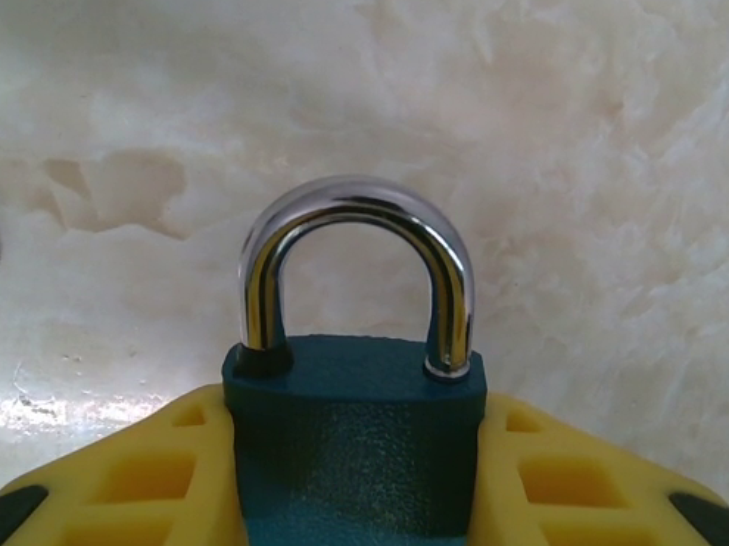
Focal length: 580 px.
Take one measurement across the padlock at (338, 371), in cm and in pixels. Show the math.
Actual size ≈ 3.7 cm
Opposite edges: (223, 371), (483, 371)
Apparent size = 483 - 223 = 260 px
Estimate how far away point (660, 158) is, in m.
0.297
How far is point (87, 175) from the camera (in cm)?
16.9
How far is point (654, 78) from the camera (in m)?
0.280
